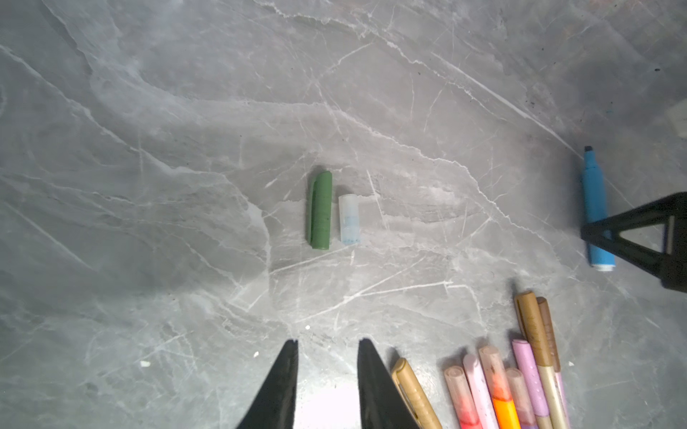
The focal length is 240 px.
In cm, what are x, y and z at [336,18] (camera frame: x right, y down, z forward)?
(0.6, -17.4, 22.3)

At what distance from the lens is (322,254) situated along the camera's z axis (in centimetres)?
19.2

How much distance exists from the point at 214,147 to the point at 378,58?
16.7 cm

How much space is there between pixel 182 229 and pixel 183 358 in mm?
82

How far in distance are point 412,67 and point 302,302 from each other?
0.750ft

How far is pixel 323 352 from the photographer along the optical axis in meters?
0.18

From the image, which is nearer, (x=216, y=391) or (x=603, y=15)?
(x=216, y=391)

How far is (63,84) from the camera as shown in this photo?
16.9cm

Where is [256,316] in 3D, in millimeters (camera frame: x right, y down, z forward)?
(-53, 68, 176)

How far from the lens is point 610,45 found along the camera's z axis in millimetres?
304

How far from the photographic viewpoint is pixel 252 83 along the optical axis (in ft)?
0.65

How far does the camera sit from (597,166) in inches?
10.26

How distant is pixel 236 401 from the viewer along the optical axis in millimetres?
166

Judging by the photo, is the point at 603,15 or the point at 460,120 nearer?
the point at 460,120

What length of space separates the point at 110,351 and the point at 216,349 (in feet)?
0.21

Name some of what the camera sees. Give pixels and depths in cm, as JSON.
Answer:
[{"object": "loose green cap", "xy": [321, 210], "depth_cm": 18.4}]

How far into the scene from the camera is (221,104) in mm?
190

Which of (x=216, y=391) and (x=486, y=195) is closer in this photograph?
(x=216, y=391)
